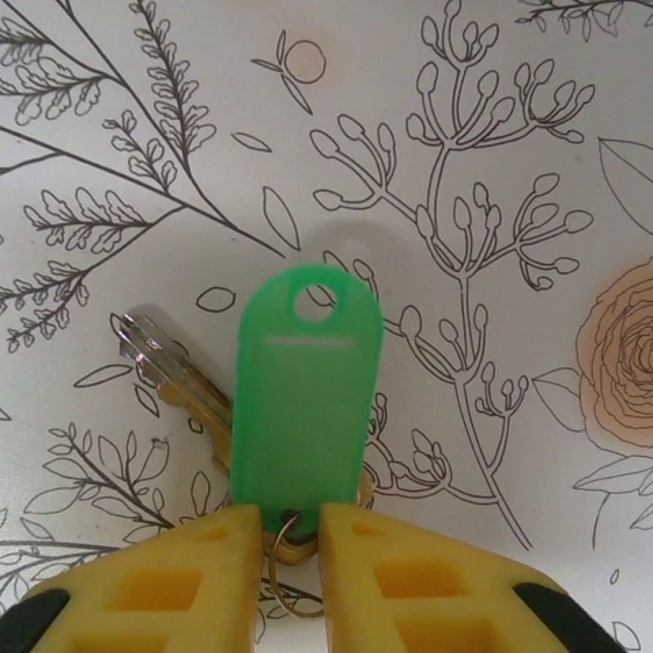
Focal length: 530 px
<question>How long is the green-tagged key in reality?
a. 2.0 centimeters
b. 4.2 centimeters</question>
<answer>b</answer>
<question>Find the distance between the green-tagged key at (x=304, y=388) and the metal blade at (x=168, y=365).
a. 2.3 centimeters
b. 8.1 centimeters
c. 15.2 centimeters
d. 4.3 centimeters</question>
<answer>a</answer>
<question>Set the gripper width for the green-tagged key: how wide is it?
a. 0.6 centimeters
b. 2.2 centimeters
c. 1.2 centimeters</question>
<answer>b</answer>
